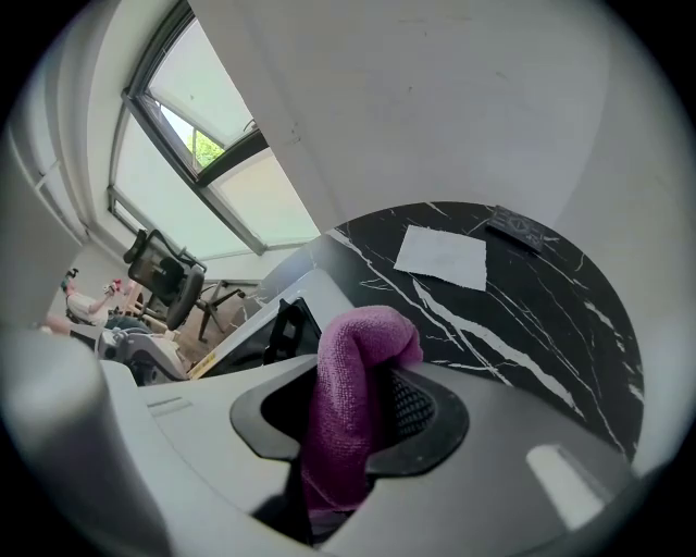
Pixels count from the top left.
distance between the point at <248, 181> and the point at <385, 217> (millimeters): 1030
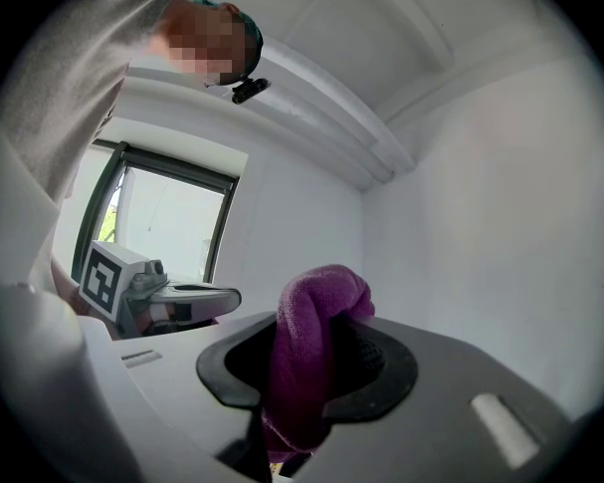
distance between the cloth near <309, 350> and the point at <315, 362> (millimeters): 9
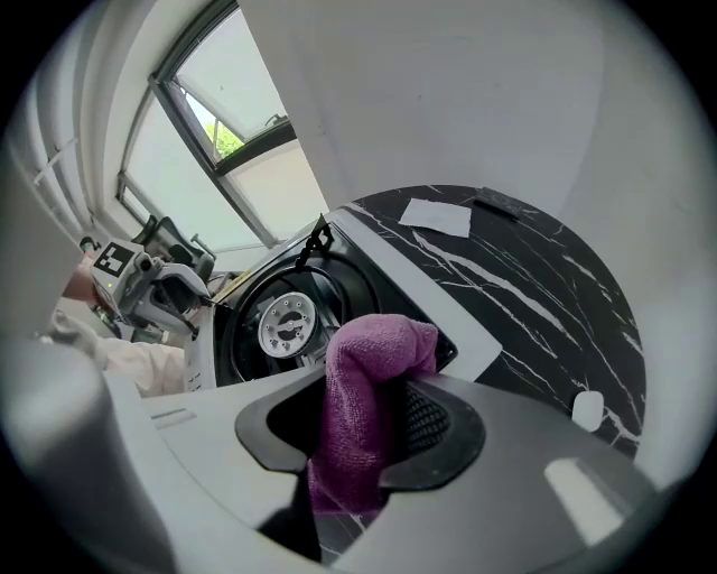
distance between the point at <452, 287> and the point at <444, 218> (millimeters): 151
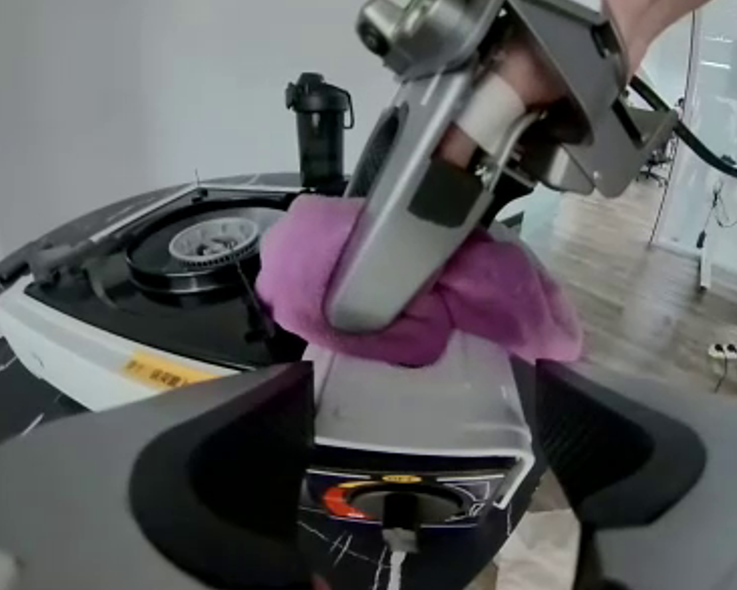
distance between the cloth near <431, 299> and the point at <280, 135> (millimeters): 941
